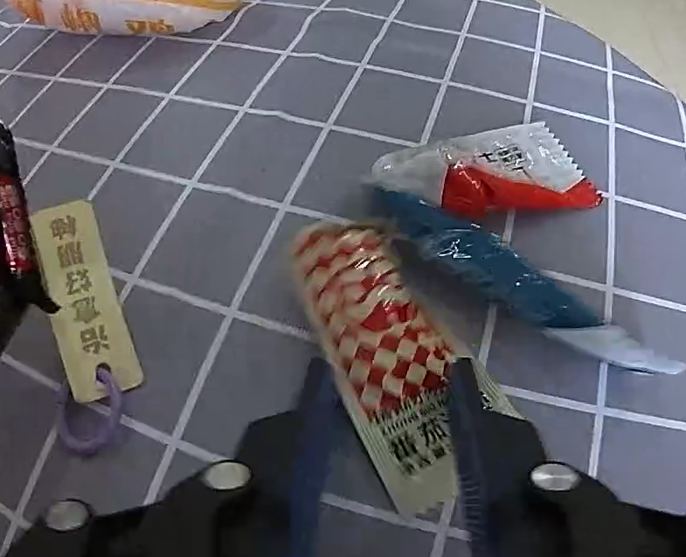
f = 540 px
What's the depth of the spot at pixel [415, 528] in this frame? Roughly is fine. Spell it out.
Answer: one hundred four millimetres
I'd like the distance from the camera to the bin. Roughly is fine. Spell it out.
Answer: not found
Find the real distance, not the image one, between the spot at pixel [258, 412] and the spot at pixel [317, 322]. Roughly is fine. Spell it out.
Answer: twenty-five millimetres
Can you see a blue sachet?
Answer: yep
